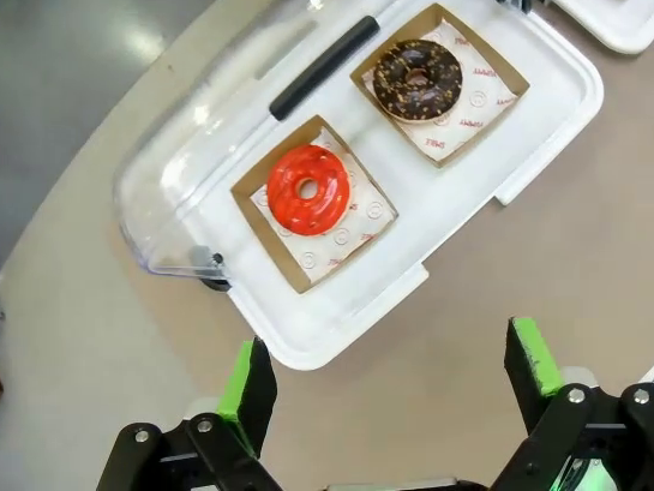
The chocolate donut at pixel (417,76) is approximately 3.6 in in width.
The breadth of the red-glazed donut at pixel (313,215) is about 3.5 in.
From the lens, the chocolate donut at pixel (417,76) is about 17.0 in away.
